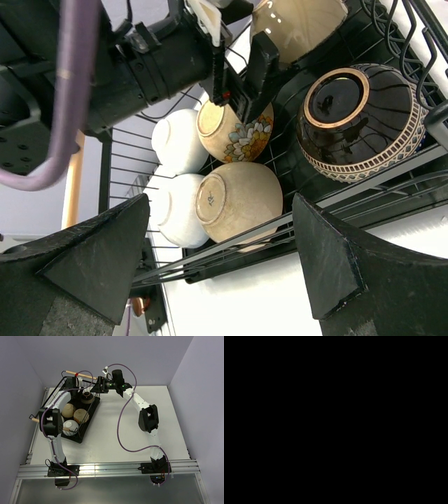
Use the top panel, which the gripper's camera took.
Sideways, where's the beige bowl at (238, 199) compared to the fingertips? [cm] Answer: right: 1.4 cm
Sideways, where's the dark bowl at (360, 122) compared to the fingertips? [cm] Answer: right: 10.6 cm
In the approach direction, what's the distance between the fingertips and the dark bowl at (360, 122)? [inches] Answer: 3.2 in
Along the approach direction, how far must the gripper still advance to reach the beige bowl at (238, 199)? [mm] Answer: 84 mm
